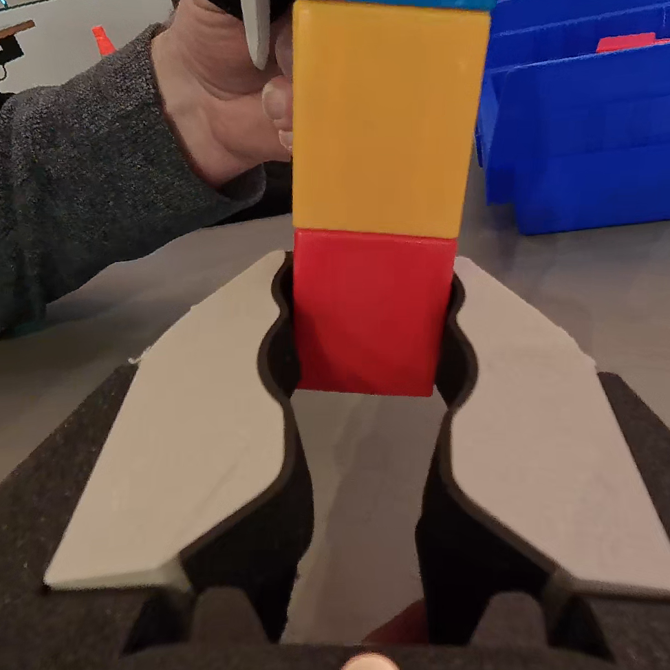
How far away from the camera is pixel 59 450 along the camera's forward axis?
8.0cm

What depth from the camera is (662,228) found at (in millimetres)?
307

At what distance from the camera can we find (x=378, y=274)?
0.108 m

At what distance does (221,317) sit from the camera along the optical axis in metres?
0.104

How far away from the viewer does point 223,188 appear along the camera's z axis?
268 millimetres

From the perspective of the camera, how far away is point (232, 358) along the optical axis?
95 millimetres

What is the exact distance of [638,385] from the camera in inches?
8.87

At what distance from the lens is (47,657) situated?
58 mm
